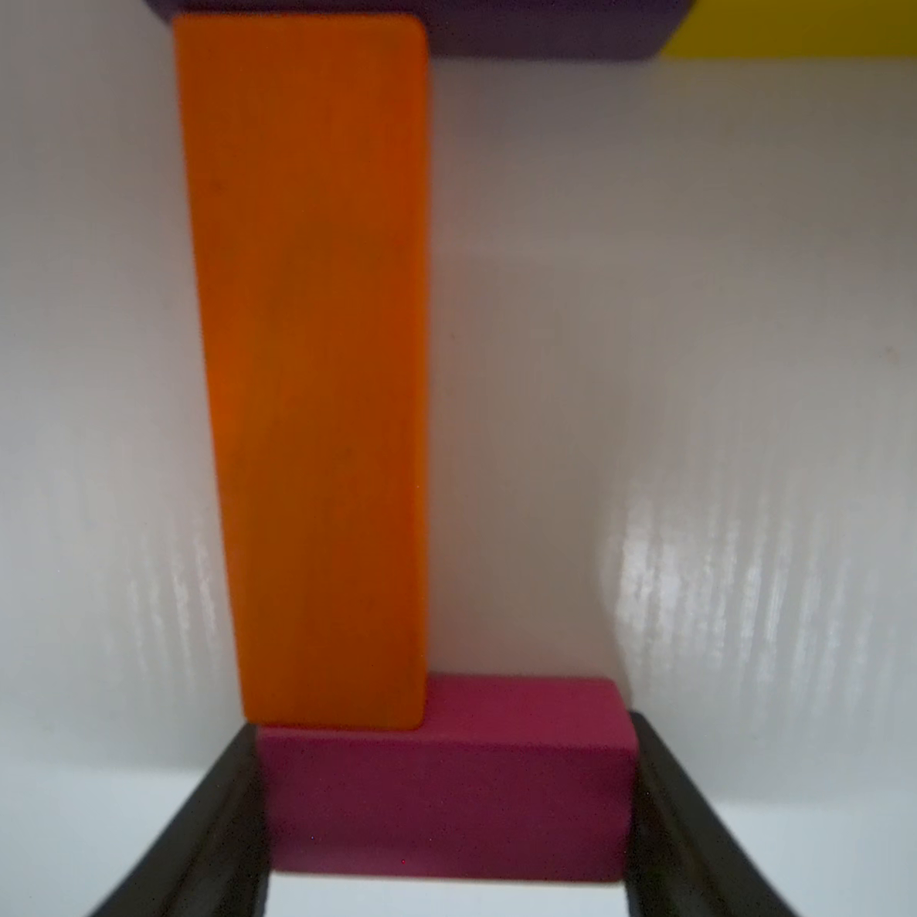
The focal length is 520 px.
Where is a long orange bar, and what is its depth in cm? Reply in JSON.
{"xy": [300, 91], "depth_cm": 6.1}
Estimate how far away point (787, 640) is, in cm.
9.3
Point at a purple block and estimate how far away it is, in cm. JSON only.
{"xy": [619, 30], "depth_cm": 6.4}
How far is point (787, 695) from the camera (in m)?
0.096
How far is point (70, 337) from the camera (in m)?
0.082
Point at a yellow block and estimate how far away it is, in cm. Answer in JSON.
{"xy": [763, 33], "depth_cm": 6.9}
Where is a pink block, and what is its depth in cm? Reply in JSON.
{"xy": [495, 793], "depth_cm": 8.2}
